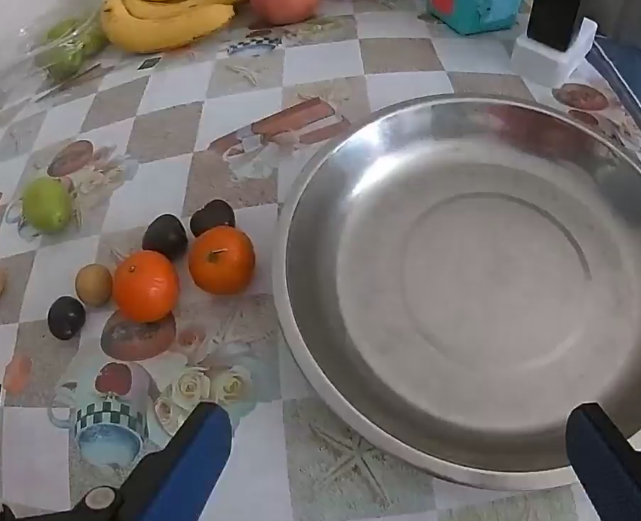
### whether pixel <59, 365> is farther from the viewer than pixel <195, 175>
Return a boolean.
False

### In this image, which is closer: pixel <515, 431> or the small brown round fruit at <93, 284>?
Pixel <515, 431> is closer to the camera.

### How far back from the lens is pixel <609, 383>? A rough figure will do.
That's 7 inches.

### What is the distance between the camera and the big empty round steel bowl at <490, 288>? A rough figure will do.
Around 9 inches.

